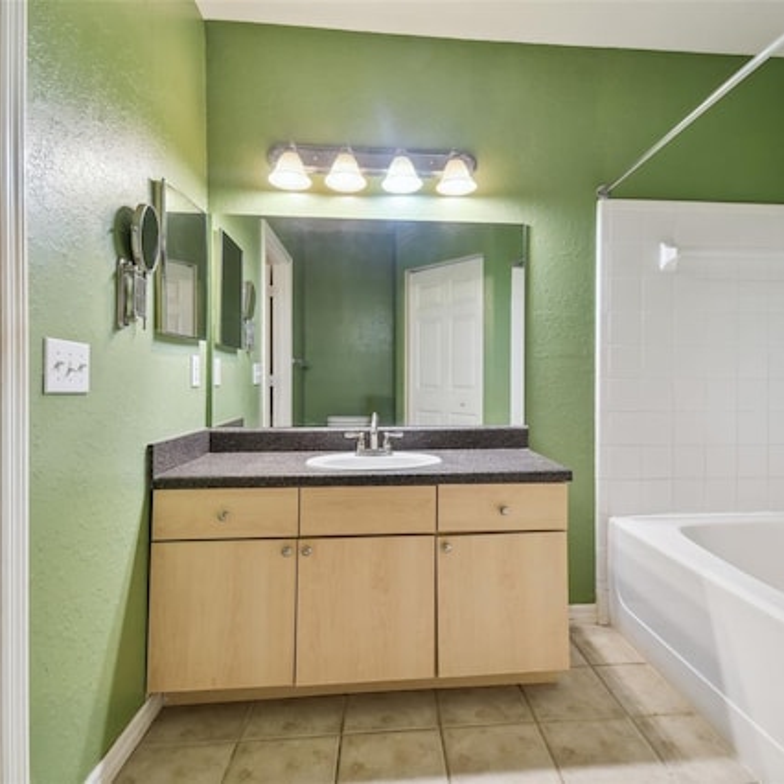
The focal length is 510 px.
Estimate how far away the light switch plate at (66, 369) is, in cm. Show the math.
Opposite edges: (65, 339), (65, 394)
True span ≈ 12.3 cm
Span in the image = 394 - 339 = 55 px
Distance from the camera = focal length * true span / span in the image = 510 * 12.3 / 55 = 114.1 cm
